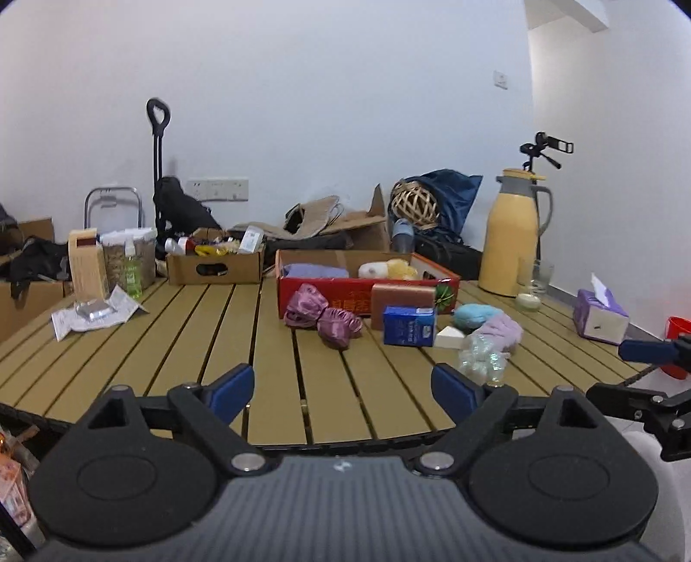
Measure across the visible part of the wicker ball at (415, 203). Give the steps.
Real size ≈ 20.6 cm
Endpoints: (391, 192), (438, 214)
Size in pixels = √((438 − 391)² + (214 − 192)²) = 52 px
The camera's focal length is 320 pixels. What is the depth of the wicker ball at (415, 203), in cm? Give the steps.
Depth = focal length × real size / size in pixels = 320 × 20.6 / 52 = 126.8 cm
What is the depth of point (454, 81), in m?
1.213
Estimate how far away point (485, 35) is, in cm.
115.4
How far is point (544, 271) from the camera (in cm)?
59.7
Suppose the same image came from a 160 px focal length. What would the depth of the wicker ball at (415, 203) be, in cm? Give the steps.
Depth = focal length × real size / size in pixels = 160 × 20.6 / 52 = 63.4 cm
